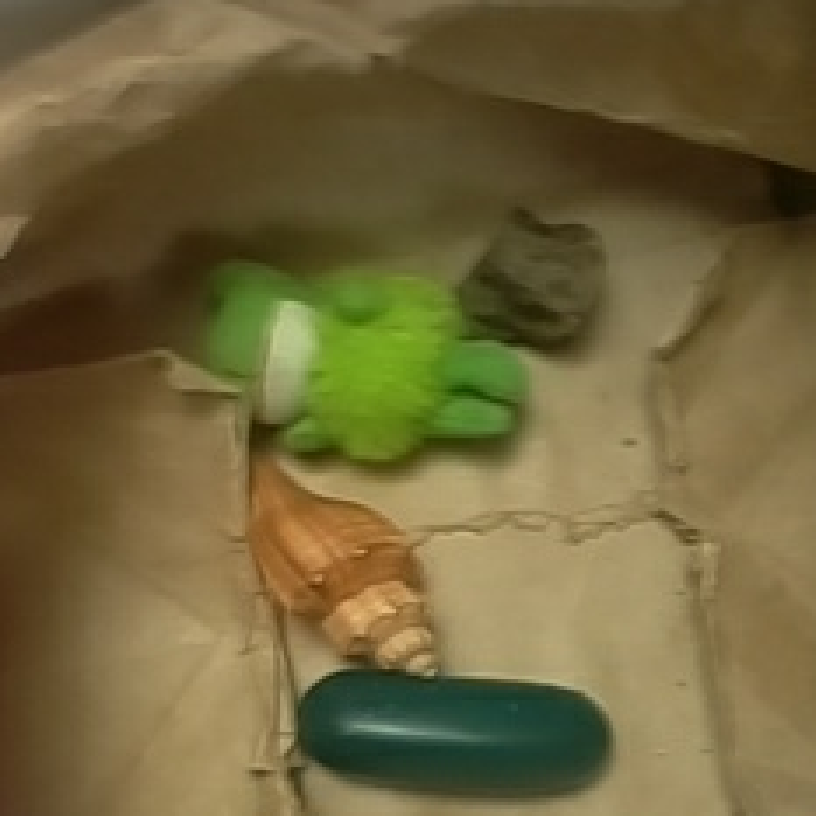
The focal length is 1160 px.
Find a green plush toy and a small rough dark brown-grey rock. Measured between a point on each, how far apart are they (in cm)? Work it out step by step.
Green plush toy: at (348, 358), depth ~ 26.4 cm
Small rough dark brown-grey rock: at (534, 285), depth ~ 26.9 cm
Offset in the image plane ~ 4.7 cm
Depth offset = 26.9 - 26.4 = 0.5 cm
Straight-line distance = sqrt(offset in the image plane**2 + depth offset**2) = sqrt(4.7**2 + 0.5**2) = 4.7 cm
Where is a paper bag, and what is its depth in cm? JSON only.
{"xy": [807, 513], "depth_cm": 28.3}
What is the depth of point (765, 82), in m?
0.228
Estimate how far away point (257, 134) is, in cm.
27.4
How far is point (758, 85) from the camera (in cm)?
23.1
